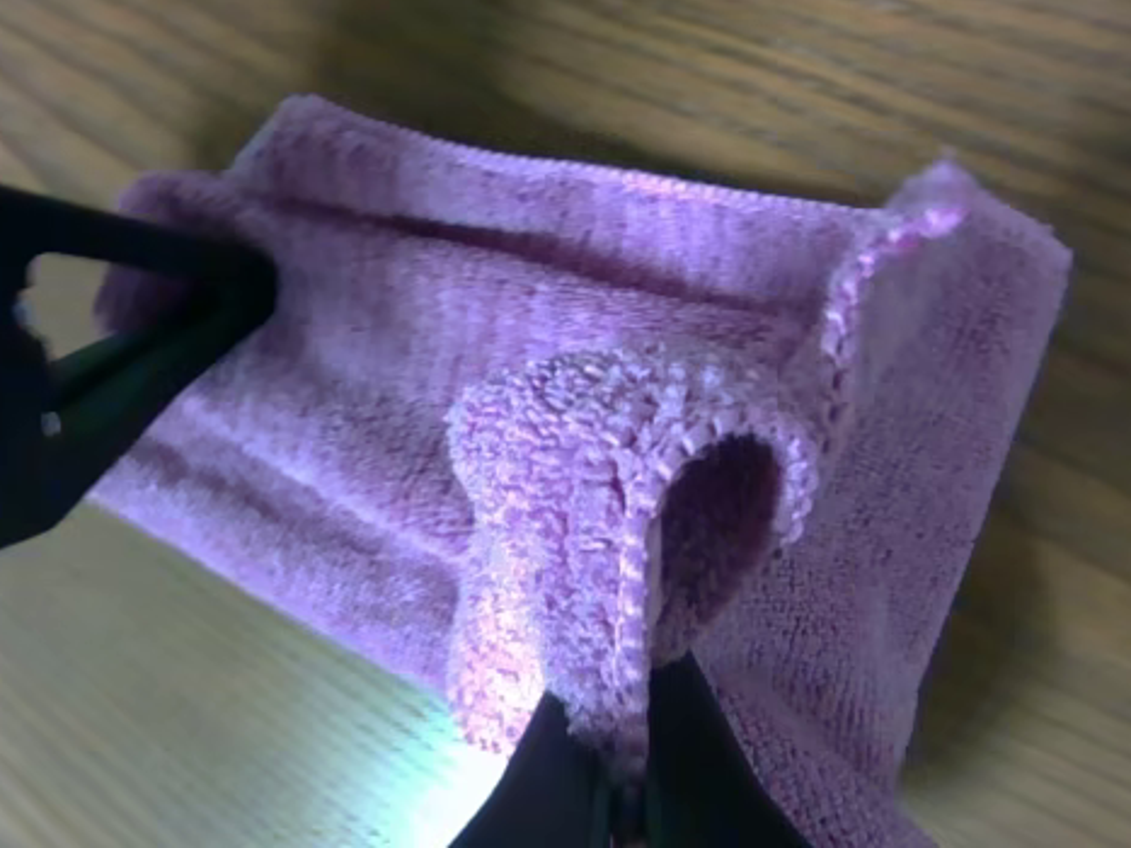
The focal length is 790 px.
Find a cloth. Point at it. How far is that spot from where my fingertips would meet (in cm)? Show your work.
Where the fingertips would meet: pixel (613, 697), depth ≈ 9.5 cm
Cloth: pixel (599, 434), depth ≈ 8.6 cm
Ahead = object depth − fingertip depth = 8.6 − 9.5 = -0.9 cm
Right of the fingertips ≈ -0.2 cm
Down from the fingertips ≈ -3.2 cm
Straight-line distance = √(ahead² + right² + down²) = √((-0.9)² + (-0.2)² + (-3.2)²) = 3.3 cm
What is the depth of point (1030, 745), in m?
0.147
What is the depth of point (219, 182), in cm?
19.5
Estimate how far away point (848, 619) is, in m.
0.145
